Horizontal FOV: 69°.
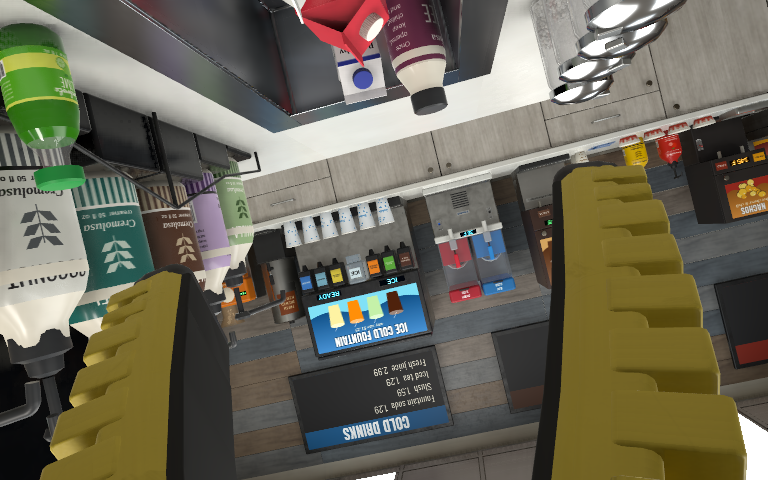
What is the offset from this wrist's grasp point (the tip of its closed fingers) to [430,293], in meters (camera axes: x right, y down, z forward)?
(0.331, 0.372, 3.796)

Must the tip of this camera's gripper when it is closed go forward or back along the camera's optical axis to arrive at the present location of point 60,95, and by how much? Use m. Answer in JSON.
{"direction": "forward", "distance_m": 0.326}

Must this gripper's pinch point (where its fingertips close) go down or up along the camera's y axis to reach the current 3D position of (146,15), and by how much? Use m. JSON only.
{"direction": "up", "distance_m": 0.209}

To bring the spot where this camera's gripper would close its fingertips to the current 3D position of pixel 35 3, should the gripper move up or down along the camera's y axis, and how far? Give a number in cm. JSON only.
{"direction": "up", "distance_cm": 19.2}

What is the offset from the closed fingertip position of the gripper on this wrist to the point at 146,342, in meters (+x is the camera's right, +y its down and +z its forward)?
(-0.046, 0.013, -0.030)

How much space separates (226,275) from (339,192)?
2.208m

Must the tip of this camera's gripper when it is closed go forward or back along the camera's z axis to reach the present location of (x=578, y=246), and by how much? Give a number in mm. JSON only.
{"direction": "back", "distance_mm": 41}

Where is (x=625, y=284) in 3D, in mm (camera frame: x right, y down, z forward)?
(37, 7, 86)

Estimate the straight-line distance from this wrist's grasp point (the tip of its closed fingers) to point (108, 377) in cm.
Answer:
6.5

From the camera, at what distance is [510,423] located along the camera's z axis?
153.02 inches

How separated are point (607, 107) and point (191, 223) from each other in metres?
2.769

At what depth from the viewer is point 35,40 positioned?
460 mm

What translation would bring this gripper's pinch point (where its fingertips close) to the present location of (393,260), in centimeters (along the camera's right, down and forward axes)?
(6.0, 11.8, 326.5)

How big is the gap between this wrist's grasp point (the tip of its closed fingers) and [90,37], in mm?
499

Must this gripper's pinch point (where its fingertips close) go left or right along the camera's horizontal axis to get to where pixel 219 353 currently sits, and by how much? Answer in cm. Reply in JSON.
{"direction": "left", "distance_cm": 3.9}

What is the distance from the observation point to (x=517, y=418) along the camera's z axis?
12.730 ft

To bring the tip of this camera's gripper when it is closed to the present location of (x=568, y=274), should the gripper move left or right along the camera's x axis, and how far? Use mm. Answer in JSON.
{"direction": "right", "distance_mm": 33}

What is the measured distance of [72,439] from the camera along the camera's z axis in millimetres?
90

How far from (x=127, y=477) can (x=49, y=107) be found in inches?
18.58

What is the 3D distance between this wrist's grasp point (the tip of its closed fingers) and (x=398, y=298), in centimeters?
330.0
